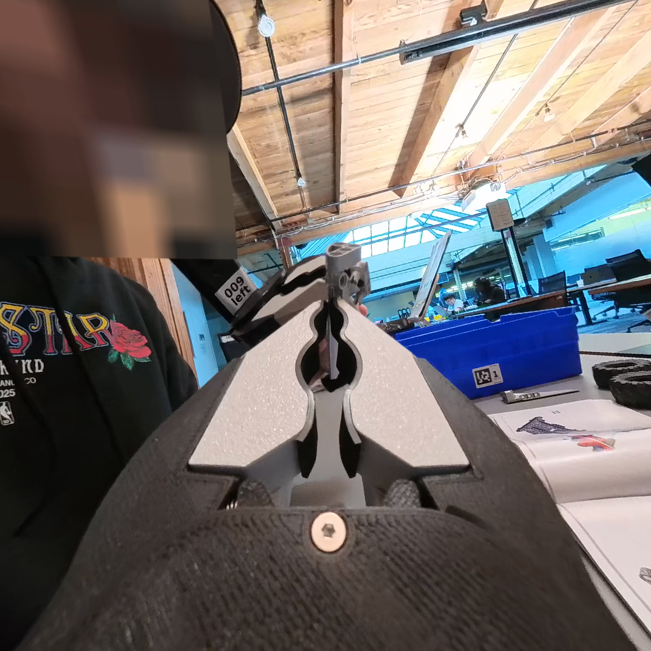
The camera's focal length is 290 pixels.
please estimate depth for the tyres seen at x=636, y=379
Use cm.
Roughly 31.2cm.
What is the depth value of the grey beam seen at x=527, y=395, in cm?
Around 38.7cm.
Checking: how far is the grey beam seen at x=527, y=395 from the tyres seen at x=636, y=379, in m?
Somewhere around 0.106m.
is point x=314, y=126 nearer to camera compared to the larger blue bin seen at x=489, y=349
no
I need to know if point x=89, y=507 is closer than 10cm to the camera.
no
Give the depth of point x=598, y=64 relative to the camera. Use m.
It's roughly 3.682m from the lens.
